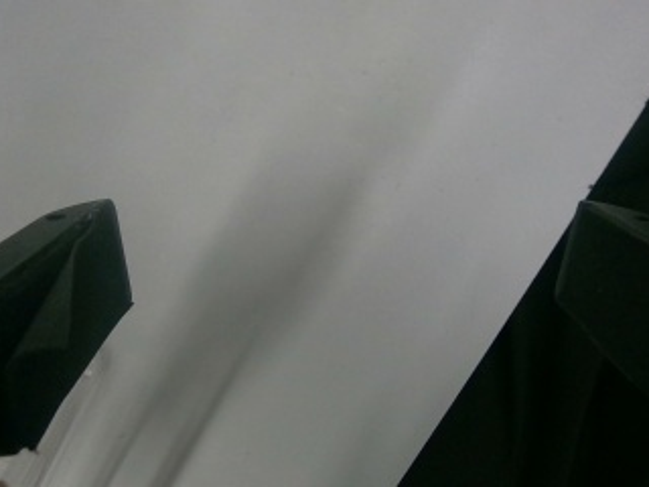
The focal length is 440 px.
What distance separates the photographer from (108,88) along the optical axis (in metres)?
0.127

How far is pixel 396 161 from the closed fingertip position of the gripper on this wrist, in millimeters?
54

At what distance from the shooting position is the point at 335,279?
15.8cm

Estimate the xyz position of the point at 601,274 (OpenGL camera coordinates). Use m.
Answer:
(0.051, -0.006, -0.080)

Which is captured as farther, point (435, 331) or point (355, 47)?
point (435, 331)

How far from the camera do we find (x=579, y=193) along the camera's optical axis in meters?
0.170

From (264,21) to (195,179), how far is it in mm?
52

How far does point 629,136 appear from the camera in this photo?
0.216 metres

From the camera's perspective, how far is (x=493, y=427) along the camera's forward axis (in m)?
0.241

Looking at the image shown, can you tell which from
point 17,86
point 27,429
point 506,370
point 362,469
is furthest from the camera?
point 506,370

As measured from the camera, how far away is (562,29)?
0.497 feet

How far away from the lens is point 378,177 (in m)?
0.152

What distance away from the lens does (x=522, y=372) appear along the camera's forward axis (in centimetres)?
23.7

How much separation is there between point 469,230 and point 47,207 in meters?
0.141

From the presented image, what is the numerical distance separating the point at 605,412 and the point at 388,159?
195 mm

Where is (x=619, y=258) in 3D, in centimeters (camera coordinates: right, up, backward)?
(5.1, -0.3, -7.6)

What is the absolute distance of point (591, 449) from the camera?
23.8cm

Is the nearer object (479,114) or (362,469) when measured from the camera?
(479,114)

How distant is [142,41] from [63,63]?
23 mm

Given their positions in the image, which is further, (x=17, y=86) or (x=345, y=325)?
(x=345, y=325)

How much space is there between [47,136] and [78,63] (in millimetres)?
23

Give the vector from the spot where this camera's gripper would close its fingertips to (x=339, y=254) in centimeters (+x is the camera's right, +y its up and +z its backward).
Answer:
(0.1, -0.8, -4.8)

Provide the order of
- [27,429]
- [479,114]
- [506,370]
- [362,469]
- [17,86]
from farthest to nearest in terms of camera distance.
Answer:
[506,370] → [362,469] → [479,114] → [17,86] → [27,429]

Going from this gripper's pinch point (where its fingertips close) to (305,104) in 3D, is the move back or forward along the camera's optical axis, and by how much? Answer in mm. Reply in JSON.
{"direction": "forward", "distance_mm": 32}

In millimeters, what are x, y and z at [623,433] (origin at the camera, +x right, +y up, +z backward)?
(163, -104, -238)

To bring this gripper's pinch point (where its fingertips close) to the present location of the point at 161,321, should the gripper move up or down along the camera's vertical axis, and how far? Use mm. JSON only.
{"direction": "down", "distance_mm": 31}

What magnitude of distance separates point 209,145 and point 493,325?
129mm
